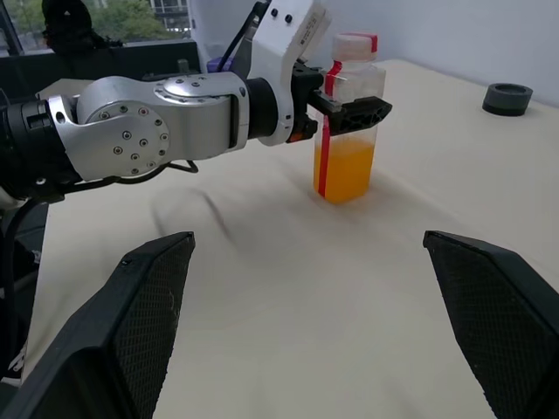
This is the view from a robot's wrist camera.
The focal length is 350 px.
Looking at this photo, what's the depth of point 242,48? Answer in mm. About 313 millimeters.
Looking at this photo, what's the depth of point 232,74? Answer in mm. About 263 millimeters.
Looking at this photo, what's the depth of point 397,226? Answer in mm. About 346 millimeters.
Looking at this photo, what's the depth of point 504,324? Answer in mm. About 68 millimeters.
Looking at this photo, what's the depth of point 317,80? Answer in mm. About 293 millimeters.
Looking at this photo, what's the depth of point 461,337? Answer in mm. About 84 millimeters.
